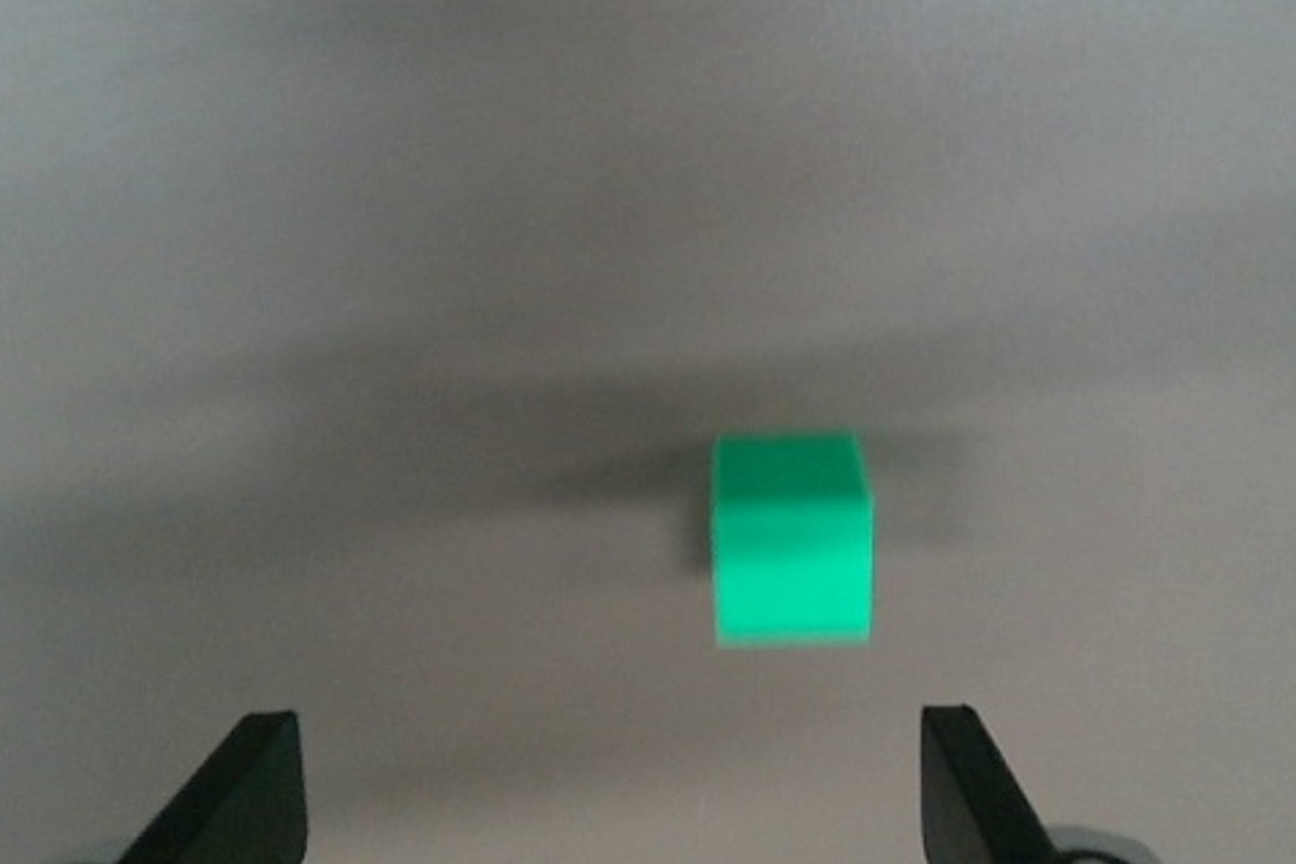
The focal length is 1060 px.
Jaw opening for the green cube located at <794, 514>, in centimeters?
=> 3.5cm
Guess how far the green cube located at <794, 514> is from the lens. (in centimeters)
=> 23.2cm
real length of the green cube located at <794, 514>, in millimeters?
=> 50mm
